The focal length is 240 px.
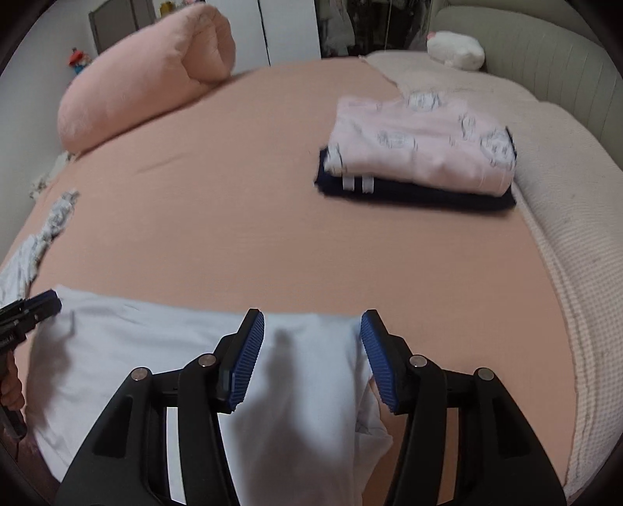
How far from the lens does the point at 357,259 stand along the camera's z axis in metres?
0.189

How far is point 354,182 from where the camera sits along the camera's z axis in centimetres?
21.0

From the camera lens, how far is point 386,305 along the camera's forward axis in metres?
0.162

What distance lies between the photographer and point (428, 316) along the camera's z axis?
152mm

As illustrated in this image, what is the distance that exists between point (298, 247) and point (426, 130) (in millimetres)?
167

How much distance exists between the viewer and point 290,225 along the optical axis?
0.717ft

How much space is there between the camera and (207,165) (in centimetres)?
31.4

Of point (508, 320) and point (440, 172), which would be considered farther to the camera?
point (440, 172)

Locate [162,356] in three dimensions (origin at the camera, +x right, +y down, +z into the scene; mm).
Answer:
(-105, 73, 135)

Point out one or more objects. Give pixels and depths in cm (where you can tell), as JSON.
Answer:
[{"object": "pink pillow", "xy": [143, 90], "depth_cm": 47.9}, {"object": "cream blanket", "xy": [564, 233]}]

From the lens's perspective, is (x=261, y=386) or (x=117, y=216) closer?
(x=261, y=386)

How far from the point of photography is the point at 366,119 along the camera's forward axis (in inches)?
8.58

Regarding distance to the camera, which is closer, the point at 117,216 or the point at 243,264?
the point at 243,264

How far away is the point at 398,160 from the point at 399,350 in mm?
164

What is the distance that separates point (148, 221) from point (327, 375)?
0.278 metres

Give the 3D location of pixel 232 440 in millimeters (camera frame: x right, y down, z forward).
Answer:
(-43, 104, 98)

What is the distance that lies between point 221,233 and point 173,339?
114mm

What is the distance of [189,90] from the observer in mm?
597
